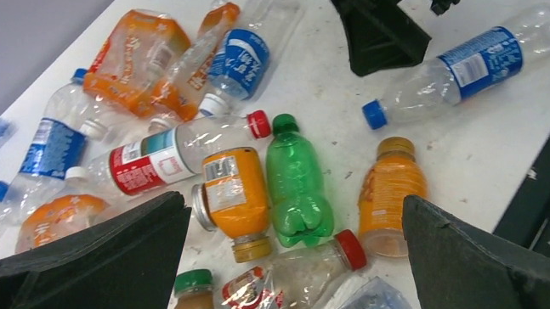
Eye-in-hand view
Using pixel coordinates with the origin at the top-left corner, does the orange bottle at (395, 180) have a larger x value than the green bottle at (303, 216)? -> yes
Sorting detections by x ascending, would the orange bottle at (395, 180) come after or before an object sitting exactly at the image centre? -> after
